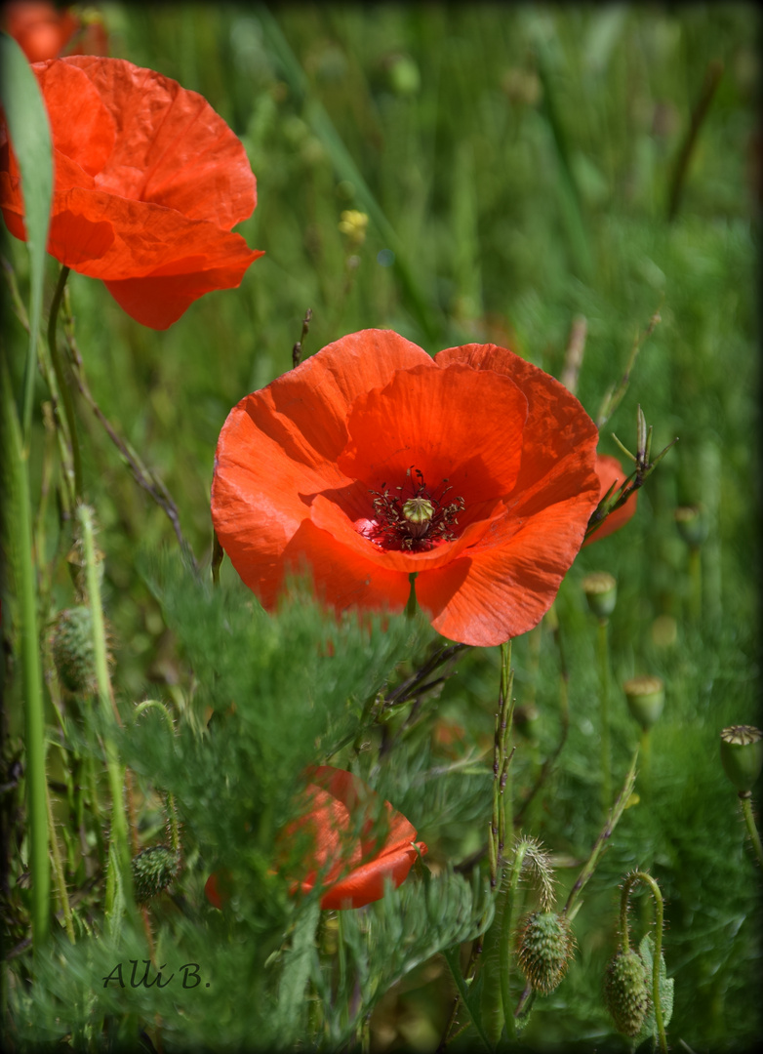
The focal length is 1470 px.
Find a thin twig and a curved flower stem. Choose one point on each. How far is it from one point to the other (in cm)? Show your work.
Thin twig: at (130, 453), depth ~ 32.2 cm
Curved flower stem: at (62, 381), depth ~ 30.0 cm
Gap in the image plane ~ 1.7 cm
Depth gap = 32.2 - 30.0 = 2.2 cm
Straight-line distance = sqrt(gap in the image plane**2 + depth gap**2) = sqrt(1.7**2 + 2.2**2) = 2.8 cm
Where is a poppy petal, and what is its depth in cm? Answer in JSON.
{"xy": [170, 143], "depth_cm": 31.0}
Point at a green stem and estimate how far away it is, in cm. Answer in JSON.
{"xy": [105, 713], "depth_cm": 23.7}
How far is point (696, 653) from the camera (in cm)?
41.9
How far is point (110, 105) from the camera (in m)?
0.311
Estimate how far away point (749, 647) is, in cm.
42.1
